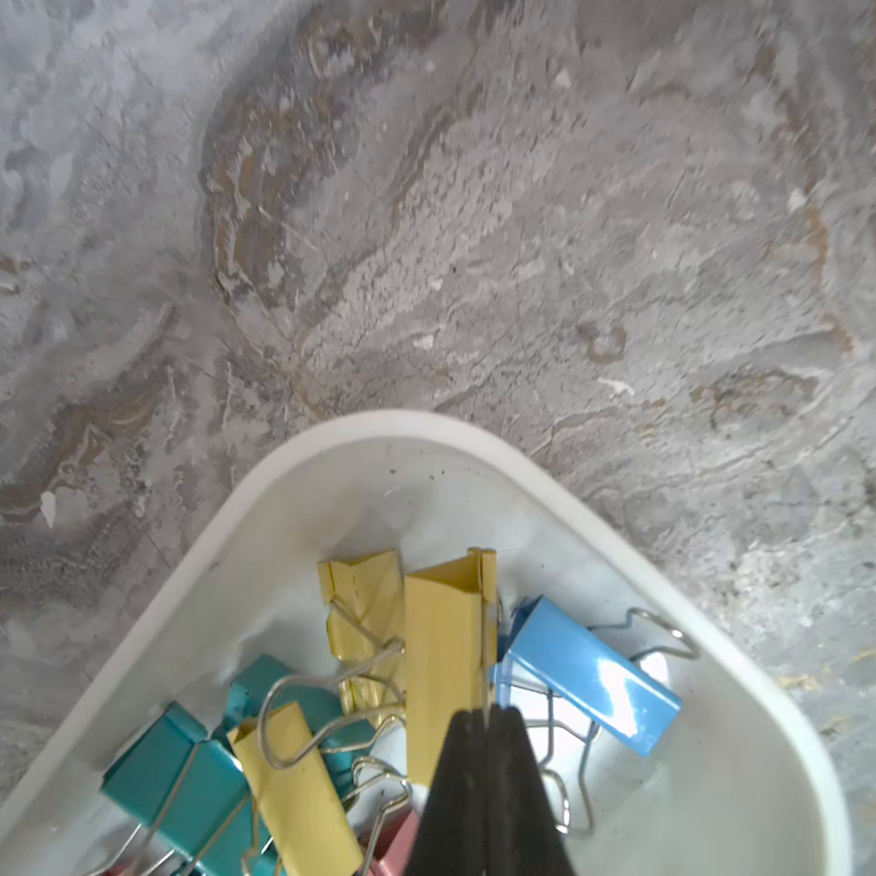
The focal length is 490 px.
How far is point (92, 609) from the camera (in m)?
0.185
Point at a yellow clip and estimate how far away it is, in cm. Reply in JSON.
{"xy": [296, 795], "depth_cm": 15.2}
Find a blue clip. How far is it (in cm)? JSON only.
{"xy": [553, 649], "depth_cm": 14.8}
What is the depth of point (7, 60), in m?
0.178
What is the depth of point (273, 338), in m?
0.175
